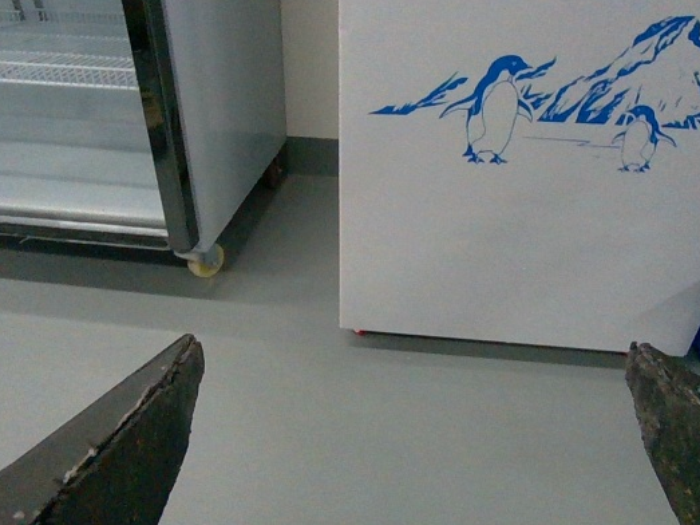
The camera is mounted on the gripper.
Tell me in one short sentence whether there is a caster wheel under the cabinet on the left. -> Yes, there is a caster wheel under the cabinet on the left.
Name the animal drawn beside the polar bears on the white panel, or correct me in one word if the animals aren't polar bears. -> Penguins
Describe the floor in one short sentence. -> The floor is smooth, plain and grey.
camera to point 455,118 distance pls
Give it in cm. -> 59 cm.
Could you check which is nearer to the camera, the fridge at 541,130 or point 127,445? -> Point 127,445.
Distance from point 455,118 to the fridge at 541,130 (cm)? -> 10 cm.
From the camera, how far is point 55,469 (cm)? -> 7 cm.
